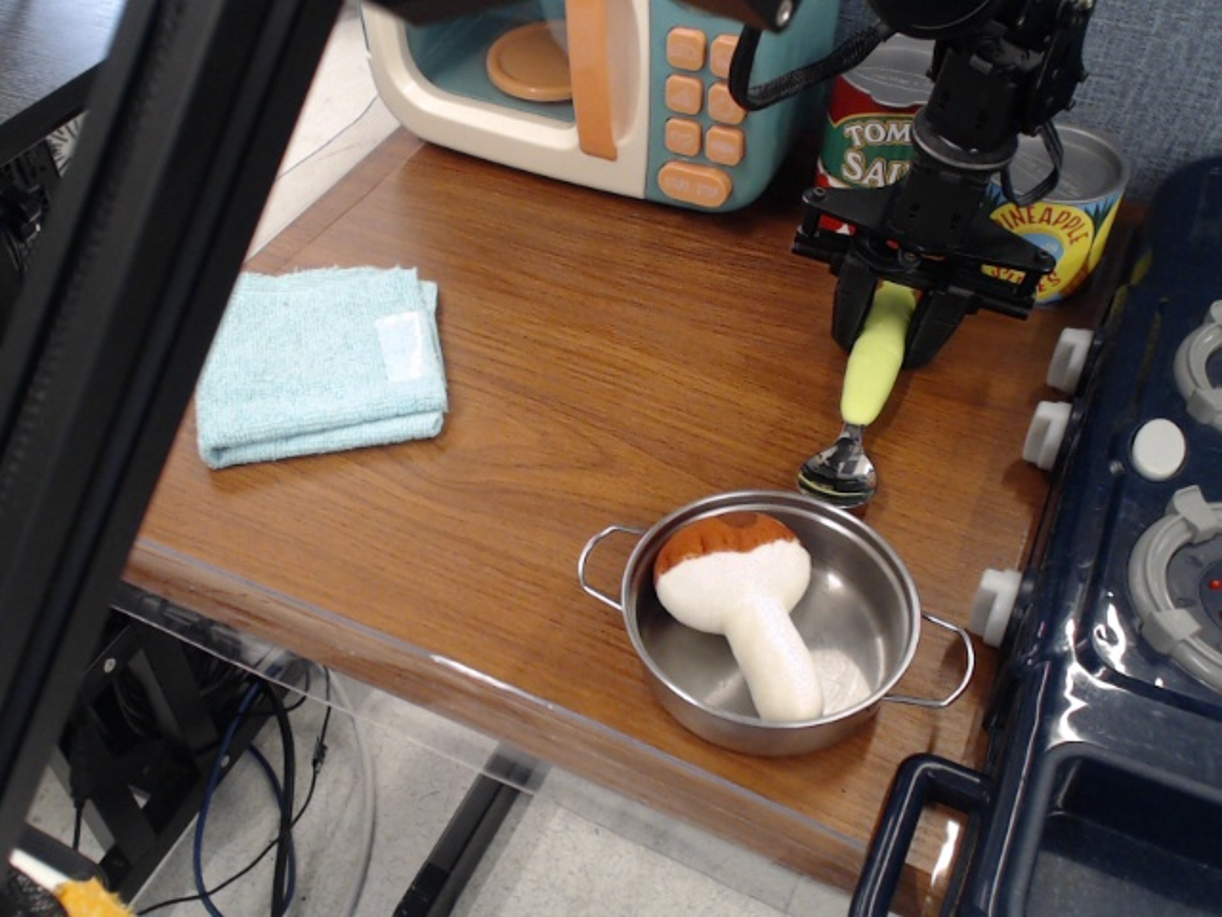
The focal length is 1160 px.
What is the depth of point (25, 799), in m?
0.196
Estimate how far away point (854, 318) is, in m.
0.502
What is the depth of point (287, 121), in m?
0.173
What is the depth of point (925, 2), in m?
0.312
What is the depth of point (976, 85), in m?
0.414
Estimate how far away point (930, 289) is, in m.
0.490
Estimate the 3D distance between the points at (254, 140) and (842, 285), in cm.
35.5
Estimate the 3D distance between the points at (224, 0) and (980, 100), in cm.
32.5
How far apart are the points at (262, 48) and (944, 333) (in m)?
0.380
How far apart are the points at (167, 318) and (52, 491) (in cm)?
3.1
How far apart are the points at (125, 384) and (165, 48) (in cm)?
4.8
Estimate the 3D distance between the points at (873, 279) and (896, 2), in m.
0.158
